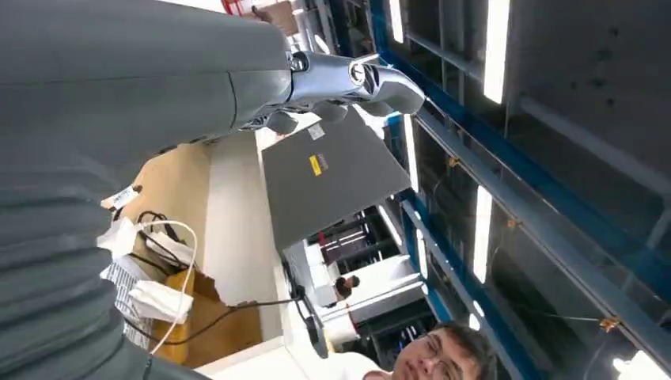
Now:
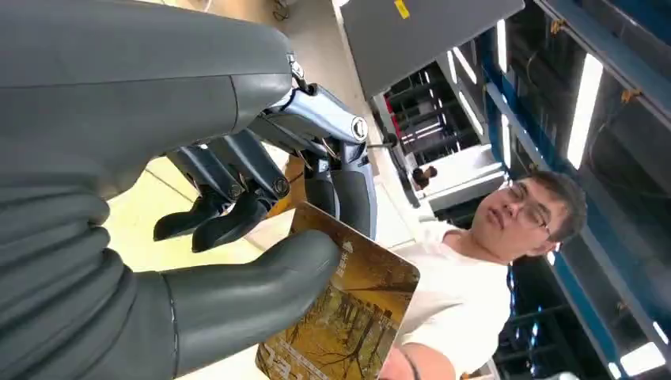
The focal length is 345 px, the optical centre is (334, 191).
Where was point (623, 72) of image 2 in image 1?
[506, 204]
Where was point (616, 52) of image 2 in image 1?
[498, 187]
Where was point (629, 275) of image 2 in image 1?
out of view
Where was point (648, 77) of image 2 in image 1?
[525, 210]
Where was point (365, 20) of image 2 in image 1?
[283, 168]
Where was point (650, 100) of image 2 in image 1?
[528, 229]
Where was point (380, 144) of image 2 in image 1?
[288, 299]
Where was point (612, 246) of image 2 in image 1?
[520, 359]
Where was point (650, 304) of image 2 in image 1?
out of view
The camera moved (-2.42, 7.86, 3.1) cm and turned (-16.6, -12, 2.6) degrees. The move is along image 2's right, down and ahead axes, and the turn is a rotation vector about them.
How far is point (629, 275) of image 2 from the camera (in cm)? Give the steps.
In image 1: out of view, so can't triangulate
Depth by eye ≈ 321.0 cm
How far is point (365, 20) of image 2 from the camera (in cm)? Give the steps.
In image 1: (283, 168)
Lens distortion: small
With the camera's turn undone = (283, 168) rotated by (16.6, 12, -2.6) degrees = (352, 64)
Parallax in y = 64 − 20 = 44 px
Pixels from centre = 64 − 191 = -127 px
Depth = (focal length × move down − pixels from centre × move ahead) ÷ parallax = (345 × 7.86 − (-127) × 3.1) ÷ 44 = (2711.7 − (-393.7)) ÷ 44 = 3105.4 ÷ 44 = 70.6 cm
